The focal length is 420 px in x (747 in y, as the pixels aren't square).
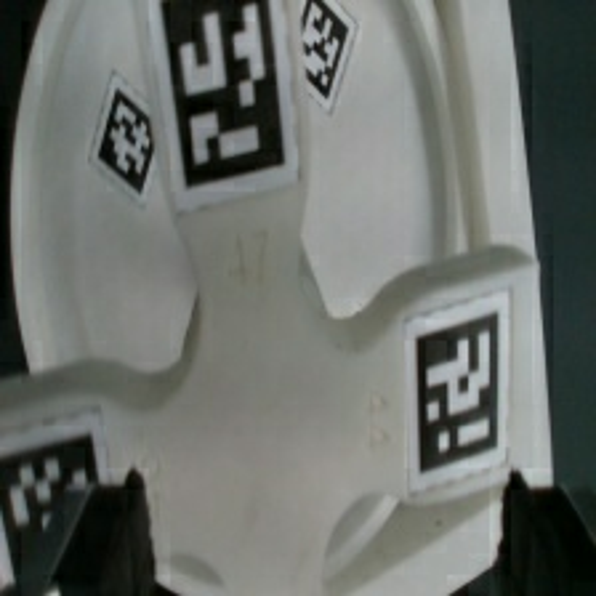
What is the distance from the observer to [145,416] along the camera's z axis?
91mm

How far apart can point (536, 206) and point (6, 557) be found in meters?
0.237

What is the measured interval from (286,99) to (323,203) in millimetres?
123

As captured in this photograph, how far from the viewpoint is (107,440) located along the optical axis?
9.1 centimetres

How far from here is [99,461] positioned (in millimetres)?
91

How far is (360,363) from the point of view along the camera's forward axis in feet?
0.317

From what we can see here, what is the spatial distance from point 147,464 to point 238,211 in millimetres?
38

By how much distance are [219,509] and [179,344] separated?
0.113 m

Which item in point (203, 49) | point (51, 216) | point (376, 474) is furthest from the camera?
point (51, 216)

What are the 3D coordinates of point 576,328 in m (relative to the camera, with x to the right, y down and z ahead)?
(0.154, 0.011, 0.237)

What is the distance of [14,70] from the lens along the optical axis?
180mm

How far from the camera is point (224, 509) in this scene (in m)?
0.098

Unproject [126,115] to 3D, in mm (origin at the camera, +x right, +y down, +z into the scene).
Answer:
(-79, -45, 188)

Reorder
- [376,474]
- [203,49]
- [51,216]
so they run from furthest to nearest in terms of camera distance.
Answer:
1. [51,216]
2. [376,474]
3. [203,49]

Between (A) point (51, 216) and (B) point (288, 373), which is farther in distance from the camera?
(A) point (51, 216)

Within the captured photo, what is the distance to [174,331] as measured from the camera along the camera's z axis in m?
0.201

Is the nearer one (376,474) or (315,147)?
(376,474)

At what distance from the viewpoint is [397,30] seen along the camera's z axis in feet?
0.649

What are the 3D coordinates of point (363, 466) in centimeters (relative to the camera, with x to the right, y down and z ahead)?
(1.5, 2.4, 10.1)

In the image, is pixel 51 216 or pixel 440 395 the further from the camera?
pixel 51 216

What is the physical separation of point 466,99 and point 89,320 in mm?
181

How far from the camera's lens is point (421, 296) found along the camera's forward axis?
9.7 cm

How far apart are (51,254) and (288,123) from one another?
14.8 centimetres
